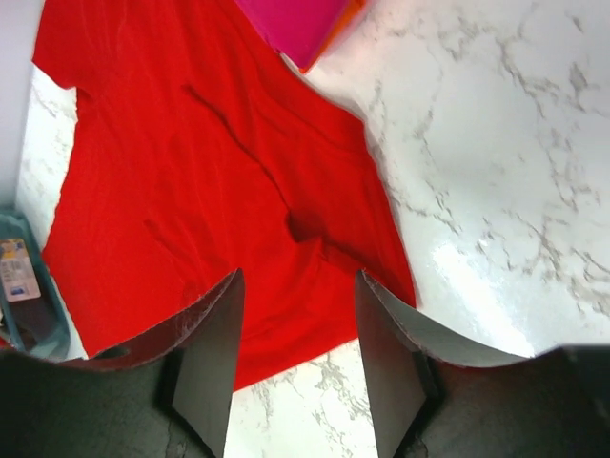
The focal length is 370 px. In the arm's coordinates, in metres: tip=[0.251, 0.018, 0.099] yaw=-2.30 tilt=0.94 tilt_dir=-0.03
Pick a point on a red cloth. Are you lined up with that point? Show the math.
Red cloth: at (213, 166)
Spot straight below the gripper: (401, 243)
Offset right in the image ≈ -0.164 m
Offset up in the image ≈ 0.041 m
Image right, in the arm's axes = (cos(yaw), sin(yaw)) = (cos(-2.30), sin(-2.30)) = (-0.666, -0.746)
Image up, in the arm's axes = (-sin(yaw), cos(yaw)) = (0.746, -0.666)
Move = offset right * image right + offset up * image up = -0.164 * (-0.666, -0.746) + 0.041 * (0.746, -0.666) = (0.140, 0.095) m
Goal = tip + move = (0.251, 0.018) + (0.140, 0.095) = (0.391, 0.113) m
Length of the move = sqrt(0.140^2 + 0.095^2) = 0.169 m
Lined up (within 0.02 m)? 0.169 >= 0.02, so no
